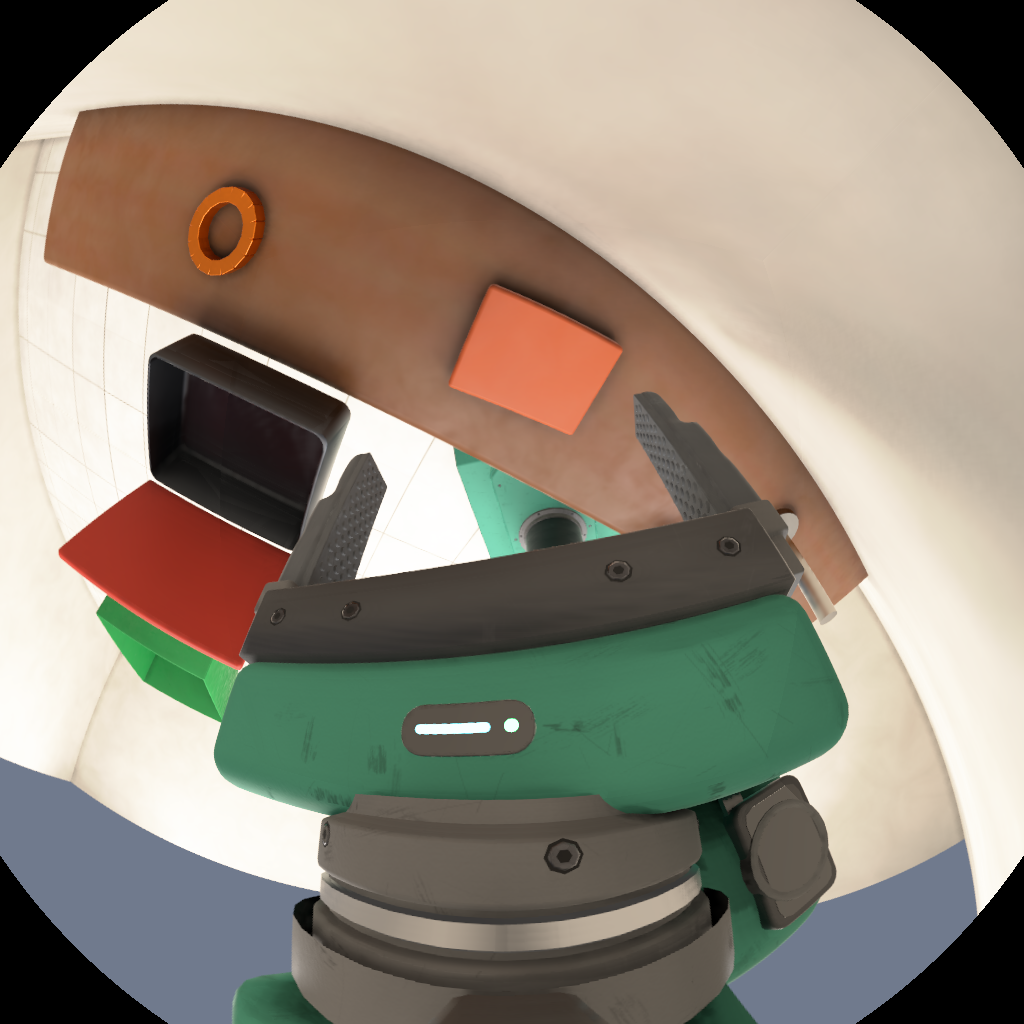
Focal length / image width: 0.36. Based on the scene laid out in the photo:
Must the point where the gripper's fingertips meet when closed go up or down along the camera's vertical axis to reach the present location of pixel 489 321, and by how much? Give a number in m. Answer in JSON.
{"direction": "up", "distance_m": 0.081}

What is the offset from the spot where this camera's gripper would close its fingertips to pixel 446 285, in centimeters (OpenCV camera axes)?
(-3.5, -10.8, 4.4)

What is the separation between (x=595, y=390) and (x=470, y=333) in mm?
86

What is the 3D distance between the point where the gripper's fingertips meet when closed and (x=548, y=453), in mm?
127

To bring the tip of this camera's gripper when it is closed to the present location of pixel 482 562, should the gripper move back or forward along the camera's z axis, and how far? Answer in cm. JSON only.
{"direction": "back", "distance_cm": 8.1}

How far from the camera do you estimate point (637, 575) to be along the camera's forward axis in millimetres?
58

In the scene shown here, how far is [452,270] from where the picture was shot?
0.188 meters

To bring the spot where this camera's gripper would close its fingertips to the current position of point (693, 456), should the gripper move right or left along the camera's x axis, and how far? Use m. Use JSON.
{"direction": "right", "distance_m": 0.057}

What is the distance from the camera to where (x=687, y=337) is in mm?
214

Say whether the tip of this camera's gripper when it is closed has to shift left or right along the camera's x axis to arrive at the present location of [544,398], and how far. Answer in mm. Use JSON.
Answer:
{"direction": "right", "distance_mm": 25}

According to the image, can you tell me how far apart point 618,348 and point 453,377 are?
103mm

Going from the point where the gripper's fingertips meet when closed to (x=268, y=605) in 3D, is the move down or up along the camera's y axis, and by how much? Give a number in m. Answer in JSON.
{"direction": "down", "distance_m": 0.051}

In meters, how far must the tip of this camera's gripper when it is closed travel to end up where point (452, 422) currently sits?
0.116

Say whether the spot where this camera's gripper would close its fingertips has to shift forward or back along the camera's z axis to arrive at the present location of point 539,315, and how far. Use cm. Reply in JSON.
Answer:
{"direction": "forward", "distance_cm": 4.4}

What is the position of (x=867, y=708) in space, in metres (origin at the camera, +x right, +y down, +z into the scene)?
(2.054, 1.135, 1.216)

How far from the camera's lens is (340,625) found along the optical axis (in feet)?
0.209

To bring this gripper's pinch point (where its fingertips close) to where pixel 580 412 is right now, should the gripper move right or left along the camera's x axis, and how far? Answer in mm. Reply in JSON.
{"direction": "right", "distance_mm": 49}

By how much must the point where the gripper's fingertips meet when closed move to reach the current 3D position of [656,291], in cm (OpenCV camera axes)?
(8.5, -9.3, 2.1)

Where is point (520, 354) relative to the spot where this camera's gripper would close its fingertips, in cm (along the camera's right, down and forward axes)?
(0.9, -6.5, 5.9)

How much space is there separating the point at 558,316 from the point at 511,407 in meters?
0.066
